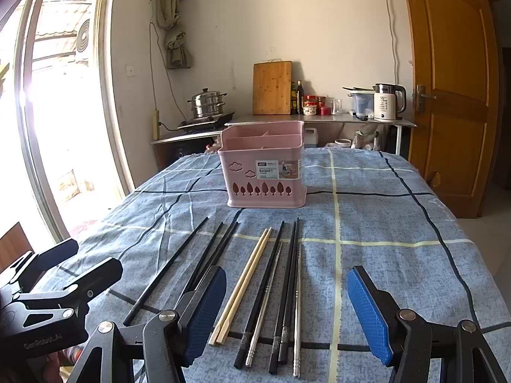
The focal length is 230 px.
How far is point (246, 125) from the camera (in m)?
0.434
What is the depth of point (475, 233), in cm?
130.4
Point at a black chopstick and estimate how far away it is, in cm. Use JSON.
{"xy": [240, 358], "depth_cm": 17.2}
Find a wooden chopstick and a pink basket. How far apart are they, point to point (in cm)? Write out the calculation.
Wooden chopstick: at (267, 230), depth ~ 34.6 cm
Pink basket: at (261, 156), depth ~ 36.7 cm
Offset in the image plane ~ 12.2 cm
Depth offset = 36.7 - 34.6 = 2.1 cm
Distance = sqrt(offset in the image plane**2 + depth offset**2) = sqrt(12.2**2 + 2.1**2) = 12.4 cm
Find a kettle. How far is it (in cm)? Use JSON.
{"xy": [387, 94], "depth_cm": 110.4}
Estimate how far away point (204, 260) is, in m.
0.296
